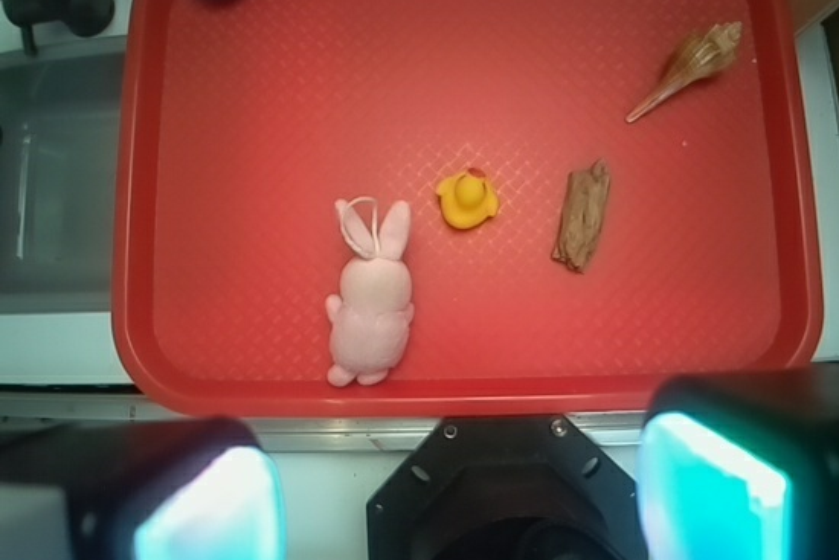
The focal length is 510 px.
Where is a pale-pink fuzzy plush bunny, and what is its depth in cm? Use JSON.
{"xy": [369, 299], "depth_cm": 25.1}
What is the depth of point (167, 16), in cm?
30.2
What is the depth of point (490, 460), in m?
0.255
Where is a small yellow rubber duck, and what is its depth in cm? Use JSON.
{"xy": [469, 197], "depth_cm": 27.6}
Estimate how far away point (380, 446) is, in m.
0.281
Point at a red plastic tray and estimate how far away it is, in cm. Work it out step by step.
Pixel: (671, 342)
Opposite edges: (118, 165), (809, 165)
Span in pixels = 809 − 118 = 691 px
Actual span ≈ 40.5 cm
Depth = focal length × actual span ÷ span in pixels = 510 × 40.5 ÷ 691 = 29.9 cm
